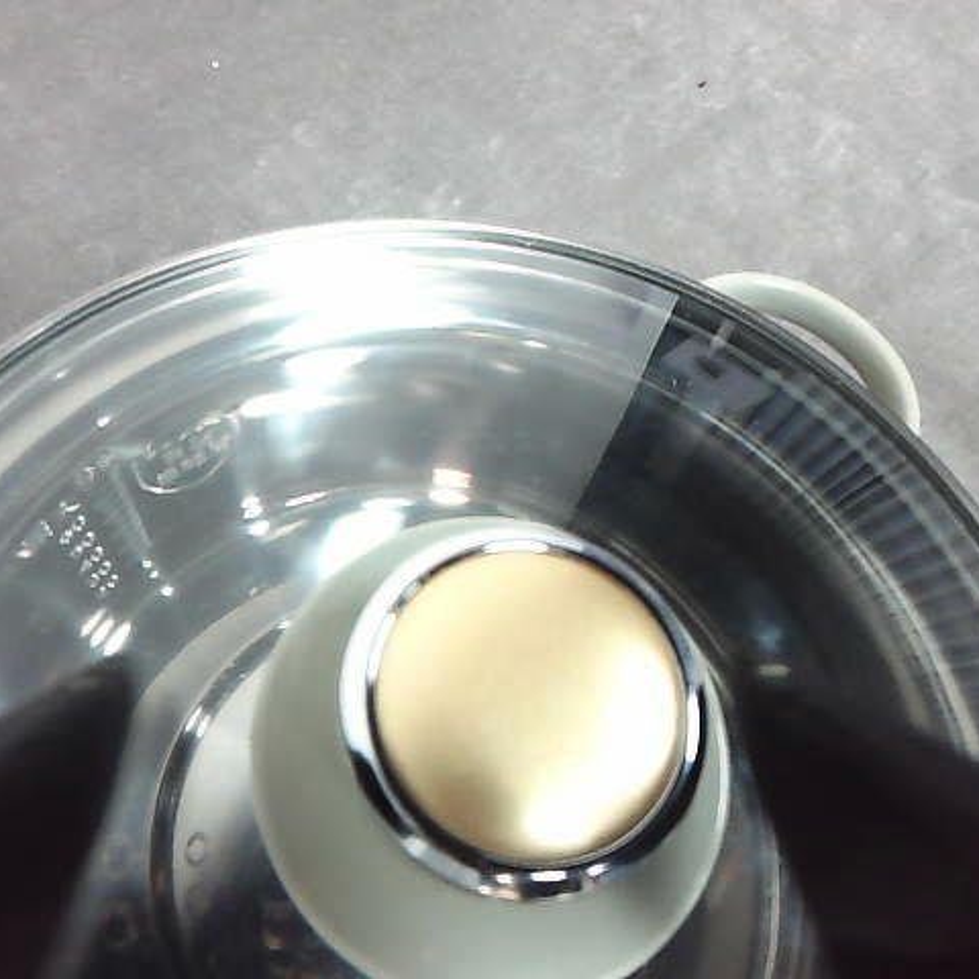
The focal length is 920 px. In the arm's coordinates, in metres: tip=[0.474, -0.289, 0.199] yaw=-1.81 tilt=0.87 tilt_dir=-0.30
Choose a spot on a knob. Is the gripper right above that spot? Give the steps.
Knob: at (508, 745)
Going straight down, the gripper lands at: (430, 677)
Offset right in the image: about 0.008 m
Offset up in the image: about -0.013 m
Image right, in the arm's axes = (cos(yaw), sin(yaw)) = (cos(-1.81), sin(-1.81)) = (-0.237, -0.972)
Image up, in the arm's axes = (-sin(yaw), cos(yaw)) = (0.972, -0.237)
Move = offset right * image right + offset up * image up = 0.008 * (-0.237, -0.972) + (-0.013) * (0.972, -0.237) = (-0.015, -0.005) m
New position = tip + move = (0.474, -0.289) + (-0.015, -0.005) = (0.459, -0.294) m
Length of the move = sqrt((-0.015)^2 + (-0.005)^2) = 0.016 m
Lined up (within 0.02 m)? 0.016 < 0.02, so yes
